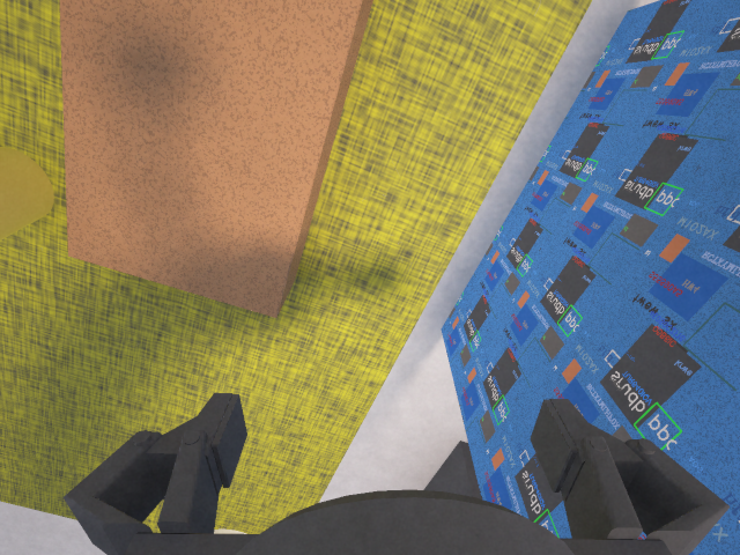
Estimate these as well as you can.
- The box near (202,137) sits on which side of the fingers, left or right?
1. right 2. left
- 2
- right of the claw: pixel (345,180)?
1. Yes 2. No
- 2
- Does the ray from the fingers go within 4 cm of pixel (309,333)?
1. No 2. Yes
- 1
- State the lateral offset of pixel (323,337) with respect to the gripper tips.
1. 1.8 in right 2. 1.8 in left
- 2
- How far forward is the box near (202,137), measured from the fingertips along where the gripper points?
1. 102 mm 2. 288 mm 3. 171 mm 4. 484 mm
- 1
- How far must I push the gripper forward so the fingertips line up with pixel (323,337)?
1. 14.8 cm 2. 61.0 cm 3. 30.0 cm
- 1
